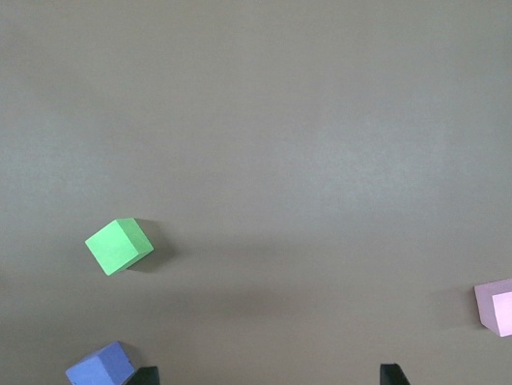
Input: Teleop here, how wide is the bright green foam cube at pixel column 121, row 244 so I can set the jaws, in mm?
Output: 75
